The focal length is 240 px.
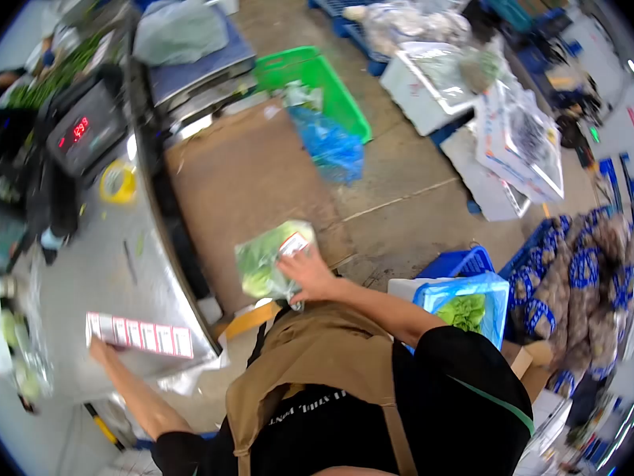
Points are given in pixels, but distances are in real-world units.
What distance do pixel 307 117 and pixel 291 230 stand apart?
92.7 centimetres

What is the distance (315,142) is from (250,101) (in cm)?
43.6

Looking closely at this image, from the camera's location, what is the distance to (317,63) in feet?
3.535

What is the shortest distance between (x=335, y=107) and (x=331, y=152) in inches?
15.97

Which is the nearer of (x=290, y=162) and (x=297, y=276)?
(x=297, y=276)

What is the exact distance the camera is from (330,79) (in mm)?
1102

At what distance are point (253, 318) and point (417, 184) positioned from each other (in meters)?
1.271

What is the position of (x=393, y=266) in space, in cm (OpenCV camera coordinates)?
(45.2, 16.6, 137.9)

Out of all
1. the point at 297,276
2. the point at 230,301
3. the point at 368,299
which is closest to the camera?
the point at 368,299

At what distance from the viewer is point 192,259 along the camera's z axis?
3.485 ft

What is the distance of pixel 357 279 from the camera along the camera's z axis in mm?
1307

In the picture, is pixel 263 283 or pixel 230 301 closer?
pixel 263 283

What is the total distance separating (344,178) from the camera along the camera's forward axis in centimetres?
106.7

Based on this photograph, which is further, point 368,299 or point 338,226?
point 338,226

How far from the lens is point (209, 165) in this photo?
700mm

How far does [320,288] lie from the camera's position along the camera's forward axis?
0.515 metres

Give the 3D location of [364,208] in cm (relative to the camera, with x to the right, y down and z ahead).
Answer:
(27.6, -17.1, 139.6)

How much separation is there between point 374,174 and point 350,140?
423 millimetres

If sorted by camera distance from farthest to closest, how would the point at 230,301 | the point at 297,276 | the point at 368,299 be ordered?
the point at 230,301 > the point at 297,276 > the point at 368,299

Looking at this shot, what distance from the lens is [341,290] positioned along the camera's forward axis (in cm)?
49.0

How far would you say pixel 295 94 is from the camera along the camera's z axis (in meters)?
1.248

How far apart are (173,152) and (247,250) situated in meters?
0.445

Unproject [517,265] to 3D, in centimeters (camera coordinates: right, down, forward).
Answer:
(149.4, 19.7, 135.3)
